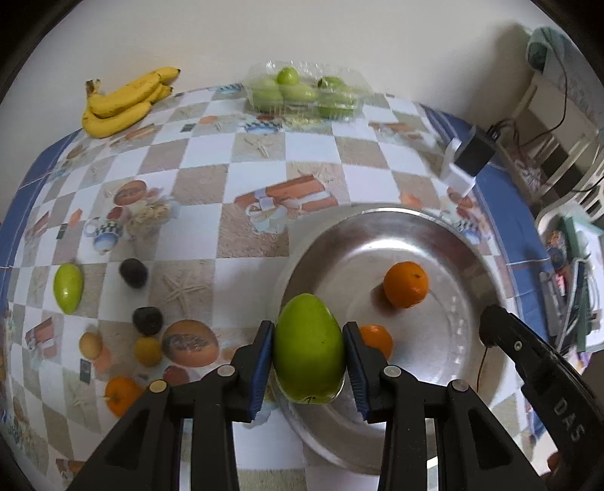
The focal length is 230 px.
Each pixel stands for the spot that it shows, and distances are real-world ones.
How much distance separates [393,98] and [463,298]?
0.42 m

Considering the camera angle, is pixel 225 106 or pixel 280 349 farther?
pixel 225 106

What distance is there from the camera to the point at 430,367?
0.18 m

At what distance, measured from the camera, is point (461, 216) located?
0.26 m

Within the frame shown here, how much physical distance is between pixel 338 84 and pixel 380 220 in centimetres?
28.7

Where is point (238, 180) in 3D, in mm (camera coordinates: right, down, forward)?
(-74, -94, 235)

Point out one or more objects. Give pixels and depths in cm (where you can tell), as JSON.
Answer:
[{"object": "orange", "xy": [122, 395]}, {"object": "metal bowl", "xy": [464, 249], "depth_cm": 20.2}, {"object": "large green mango", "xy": [308, 349], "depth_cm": 9.7}]

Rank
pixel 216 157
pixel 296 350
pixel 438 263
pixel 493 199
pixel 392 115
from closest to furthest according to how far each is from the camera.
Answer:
pixel 296 350 < pixel 438 263 < pixel 216 157 < pixel 493 199 < pixel 392 115

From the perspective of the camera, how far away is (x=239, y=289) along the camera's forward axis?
0.19m

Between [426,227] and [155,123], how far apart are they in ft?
1.42

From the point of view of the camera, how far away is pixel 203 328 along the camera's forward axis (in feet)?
0.57

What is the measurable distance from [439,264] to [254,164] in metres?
0.23

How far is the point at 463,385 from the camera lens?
0.06 m

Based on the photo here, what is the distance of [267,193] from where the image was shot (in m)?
0.23

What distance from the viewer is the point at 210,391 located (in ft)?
0.21

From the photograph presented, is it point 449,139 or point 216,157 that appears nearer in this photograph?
point 216,157

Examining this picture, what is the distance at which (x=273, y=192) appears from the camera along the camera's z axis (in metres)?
0.23

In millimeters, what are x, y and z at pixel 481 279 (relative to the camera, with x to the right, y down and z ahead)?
(185, 14, 195)
